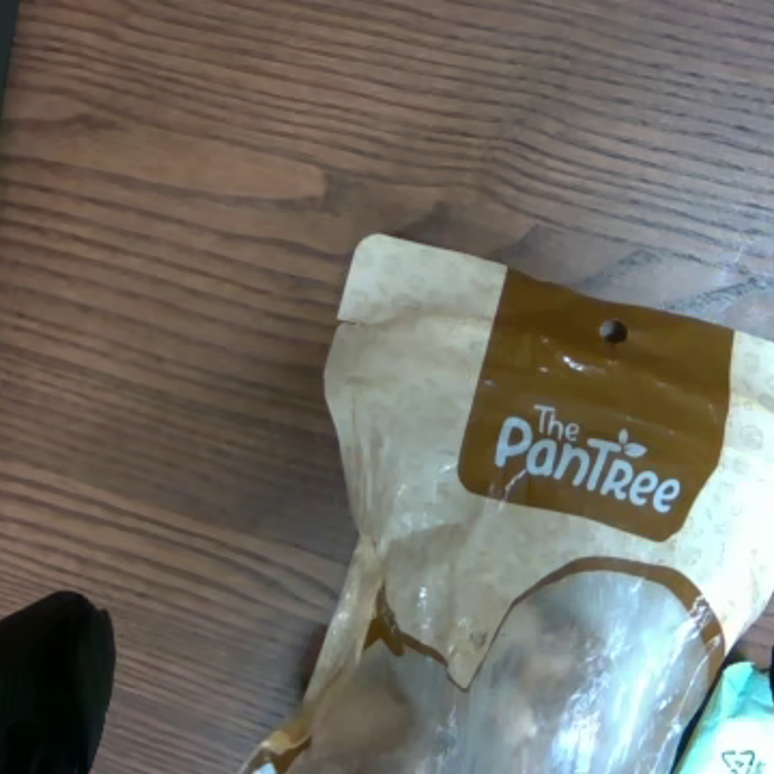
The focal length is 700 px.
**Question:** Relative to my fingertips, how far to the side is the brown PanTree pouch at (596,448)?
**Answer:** right: 4.3 centimetres

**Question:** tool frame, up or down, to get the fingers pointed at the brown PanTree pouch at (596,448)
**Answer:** down

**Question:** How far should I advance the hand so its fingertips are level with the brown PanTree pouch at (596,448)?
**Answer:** approximately 8.6 centimetres

